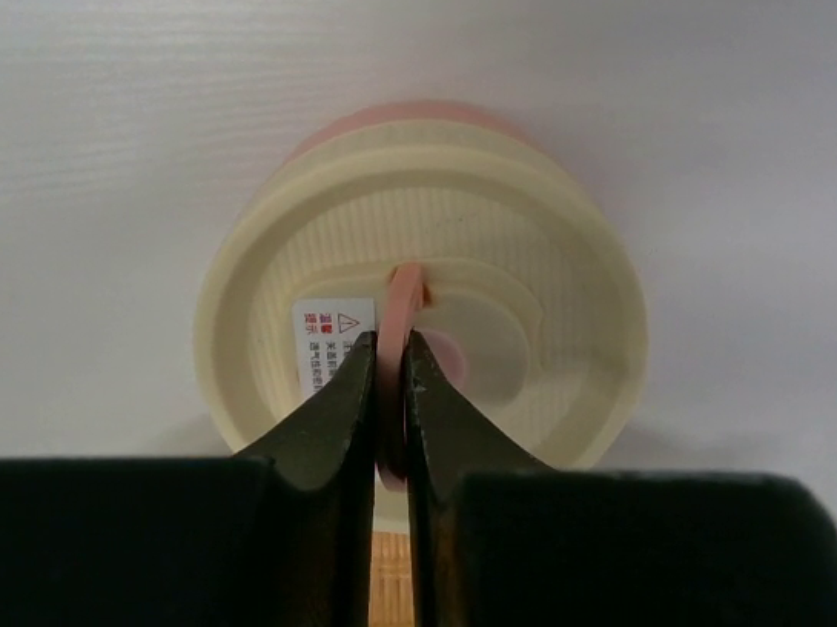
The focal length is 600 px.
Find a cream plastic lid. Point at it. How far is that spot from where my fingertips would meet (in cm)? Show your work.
Where the fingertips would meet: at (390, 345), depth ≈ 14.9 cm
Cream plastic lid: at (433, 185), depth ≈ 13.1 cm
Ahead = object depth − fingertip depth = 13.1 − 14.9 = -1.8 cm
Right of the fingertips ≈ 1.0 cm
Down from the fingertips ≈ -3.7 cm
Straight-line distance = √(ahead² + right² + down²) = √((-1.8)² + 1.0² + (-3.7)²) = 4.2 cm
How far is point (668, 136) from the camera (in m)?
0.190
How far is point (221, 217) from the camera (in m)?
0.205
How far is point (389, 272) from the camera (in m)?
0.138
